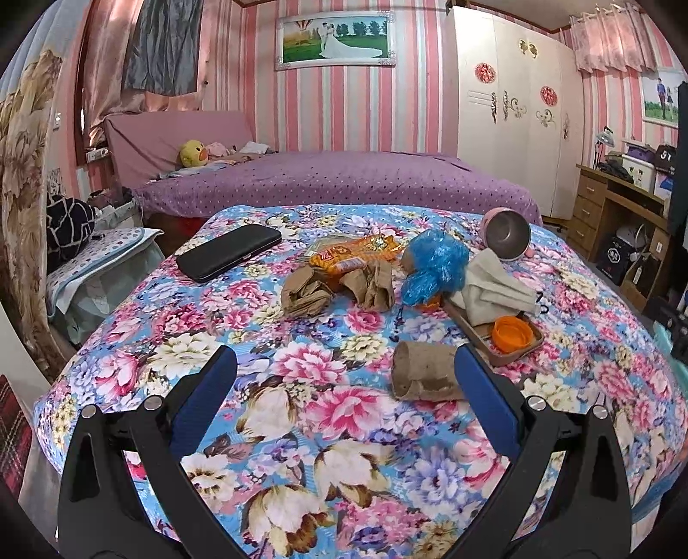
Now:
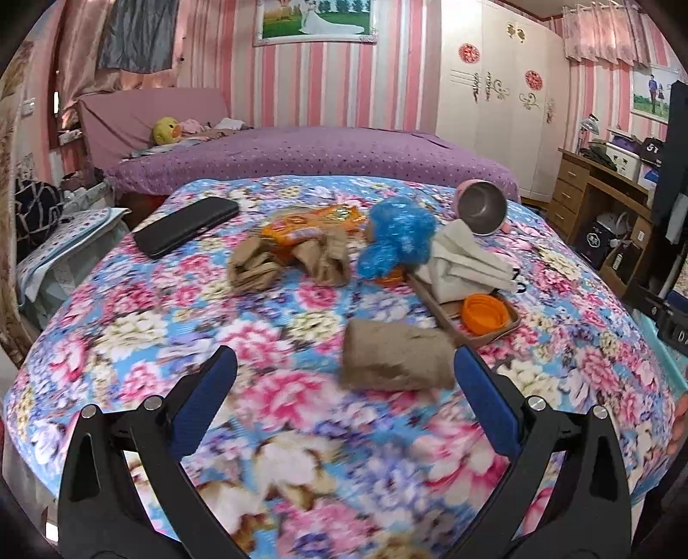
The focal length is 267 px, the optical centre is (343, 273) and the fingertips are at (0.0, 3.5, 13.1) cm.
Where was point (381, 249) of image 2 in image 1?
[423, 279]
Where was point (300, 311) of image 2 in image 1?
[349, 335]
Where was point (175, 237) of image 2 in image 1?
[220, 262]
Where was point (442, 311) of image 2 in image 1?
[475, 333]
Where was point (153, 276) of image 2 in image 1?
[202, 299]
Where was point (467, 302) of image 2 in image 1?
[496, 324]
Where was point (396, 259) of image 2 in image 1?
[436, 287]
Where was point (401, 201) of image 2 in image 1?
[438, 234]
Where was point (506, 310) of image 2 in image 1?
[531, 330]
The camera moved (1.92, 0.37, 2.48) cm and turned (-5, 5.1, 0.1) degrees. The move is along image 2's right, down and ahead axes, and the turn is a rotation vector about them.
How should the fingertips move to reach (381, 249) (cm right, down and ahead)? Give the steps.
Same point in image 1: (423, 279)
Lens distortion: too large to triangulate
Depth ≈ 20.1 cm
Right of the camera = (x − centre x) × depth ÷ focal length = (381 − 343) × 20.1 ÷ 267 = 2.9 cm
Down from the camera = (y − centre y) × depth ÷ focal length = (249 − 273) × 20.1 ÷ 267 = -1.8 cm
Offset = (right, down, depth) − fingertips = (2.9, -1.8, 20.1) − (0.0, 3.5, 13.1) = (2.9, -5.3, 7.0) cm
Would closing now pinch that exact spot? no
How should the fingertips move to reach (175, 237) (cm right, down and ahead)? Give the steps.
Same point in image 1: (220, 262)
Lens distortion: too large to triangulate
Depth ≈ 27.5 cm
Right of the camera ≈ -20.4 cm
Down from the camera ≈ -4.5 cm
Offset = (right, down, depth) − fingertips = (-20.4, -4.5, 27.5) − (0.0, 3.5, 13.1) = (-20.4, -8.0, 14.4) cm
Would closing now pinch that exact spot? no
